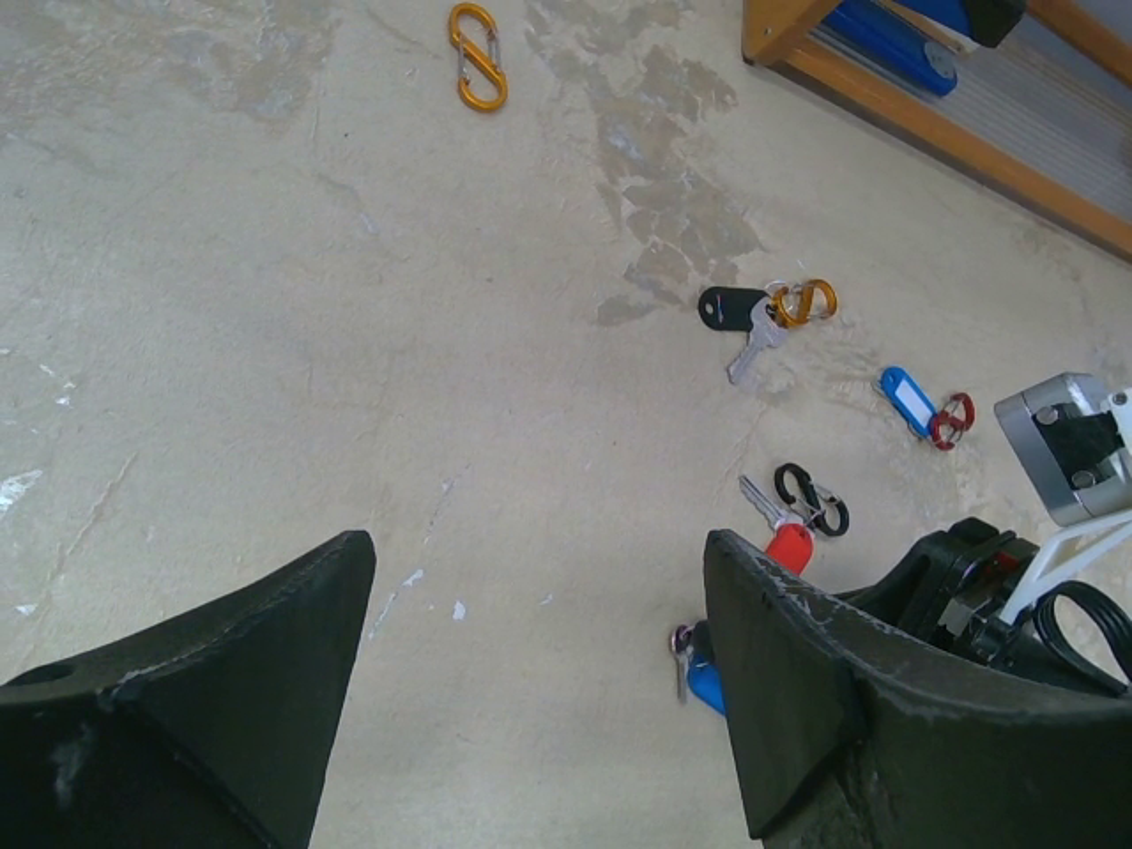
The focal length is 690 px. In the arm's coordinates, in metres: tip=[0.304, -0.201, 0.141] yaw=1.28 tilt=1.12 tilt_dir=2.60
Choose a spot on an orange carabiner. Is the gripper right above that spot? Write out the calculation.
Orange carabiner: pixel (485, 62)
Going straight down, the gripper lands at: (398, 566)
Error right in the picture ≈ 0.023 m
Error up in the picture ≈ 0.222 m
Picture right, in the arm's axes = (cos(yaw), sin(yaw)) = (cos(1.28), sin(1.28)) = (0.287, 0.958)
Picture up, in the arm's axes = (-sin(yaw), cos(yaw)) = (-0.958, 0.287)
Move = error right * picture right + error up * picture up = 0.023 * (0.287, 0.958) + 0.222 * (-0.958, 0.287) = (-0.206, 0.086) m
Goal = tip + move = (0.304, -0.201) + (-0.206, 0.086) = (0.098, -0.115) m
Distance to move = sqrt((-0.206)^2 + 0.086^2) = 0.223 m
Lined up (within 0.02 m)? 0.223 >= 0.02, so no
